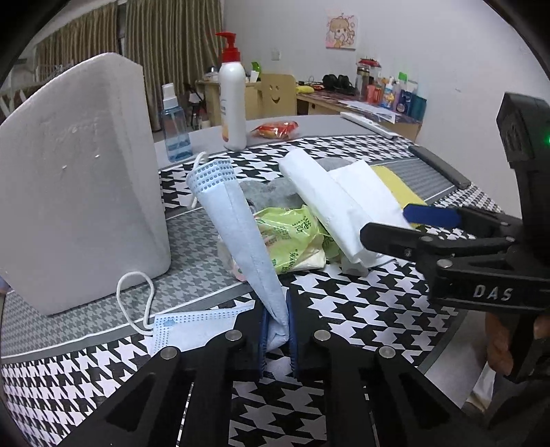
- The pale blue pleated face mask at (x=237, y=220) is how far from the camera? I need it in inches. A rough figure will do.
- The camera is 3 inches from the pale blue pleated face mask at (x=237, y=220).
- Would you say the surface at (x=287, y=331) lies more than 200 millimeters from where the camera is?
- no
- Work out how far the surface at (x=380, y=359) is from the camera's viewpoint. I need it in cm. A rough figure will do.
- Depth: 6 centimeters.
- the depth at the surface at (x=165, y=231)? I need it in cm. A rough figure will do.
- About 17 centimeters from the camera.
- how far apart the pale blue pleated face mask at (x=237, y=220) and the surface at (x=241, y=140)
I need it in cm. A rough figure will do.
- ~26 centimeters
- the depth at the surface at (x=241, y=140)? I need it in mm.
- It's 304 millimeters away.
